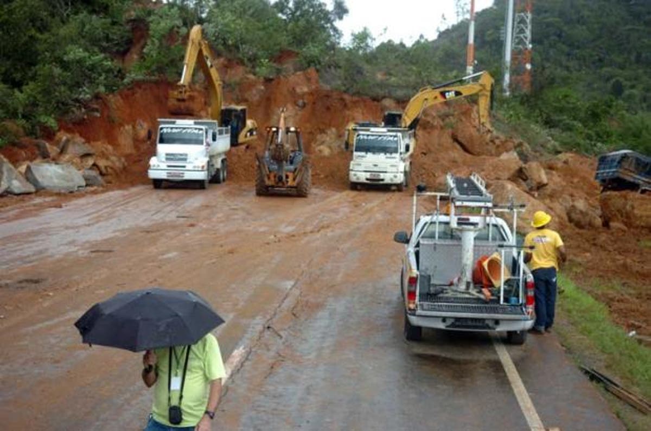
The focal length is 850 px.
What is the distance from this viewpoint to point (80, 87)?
42.3 meters

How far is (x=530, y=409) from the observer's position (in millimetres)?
8984

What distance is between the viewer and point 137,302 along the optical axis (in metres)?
5.50

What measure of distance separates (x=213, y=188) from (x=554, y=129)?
33943 mm

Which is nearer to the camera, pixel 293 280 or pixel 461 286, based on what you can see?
pixel 461 286

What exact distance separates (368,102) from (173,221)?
2493cm

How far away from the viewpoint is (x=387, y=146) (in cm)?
3428

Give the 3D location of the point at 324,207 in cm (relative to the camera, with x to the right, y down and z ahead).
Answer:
(-3, -27, 2875)

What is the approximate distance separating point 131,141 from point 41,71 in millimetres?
5308

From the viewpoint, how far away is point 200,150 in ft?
107

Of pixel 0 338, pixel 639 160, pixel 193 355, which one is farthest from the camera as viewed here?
pixel 639 160

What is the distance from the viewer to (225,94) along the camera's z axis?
4772 cm

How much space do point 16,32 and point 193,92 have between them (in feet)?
36.3

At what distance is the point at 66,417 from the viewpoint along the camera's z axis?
8.30 metres

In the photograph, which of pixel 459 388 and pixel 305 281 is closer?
pixel 459 388

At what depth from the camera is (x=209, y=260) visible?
58.7 ft

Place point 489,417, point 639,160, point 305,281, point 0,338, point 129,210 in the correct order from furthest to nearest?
1. point 639,160
2. point 129,210
3. point 305,281
4. point 0,338
5. point 489,417

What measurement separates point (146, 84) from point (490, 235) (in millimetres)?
34692

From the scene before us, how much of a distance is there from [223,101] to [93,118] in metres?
8.49

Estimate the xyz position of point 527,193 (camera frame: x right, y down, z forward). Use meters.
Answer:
(7.12, -0.78, 30.03)

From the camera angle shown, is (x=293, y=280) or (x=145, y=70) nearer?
(x=293, y=280)

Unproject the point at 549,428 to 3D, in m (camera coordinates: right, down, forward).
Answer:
(2.22, 2.11, 8.43)

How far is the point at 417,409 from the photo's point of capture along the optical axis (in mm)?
8898
